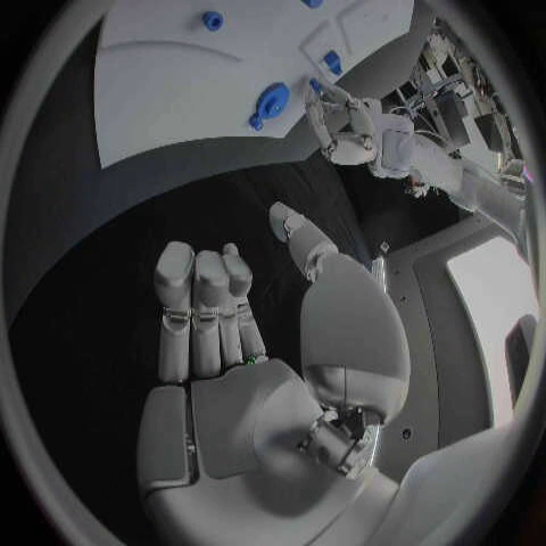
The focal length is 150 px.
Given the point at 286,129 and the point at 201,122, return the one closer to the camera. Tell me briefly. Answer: The point at 201,122 is closest.
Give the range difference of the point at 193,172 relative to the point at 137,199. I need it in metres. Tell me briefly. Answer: My estimate is 0.067 m.
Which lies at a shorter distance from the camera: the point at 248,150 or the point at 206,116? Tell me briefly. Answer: It's the point at 206,116.
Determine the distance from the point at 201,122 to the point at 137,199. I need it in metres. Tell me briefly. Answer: I'd say 0.145 m.
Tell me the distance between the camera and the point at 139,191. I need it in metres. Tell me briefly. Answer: Estimated at 0.174 m.
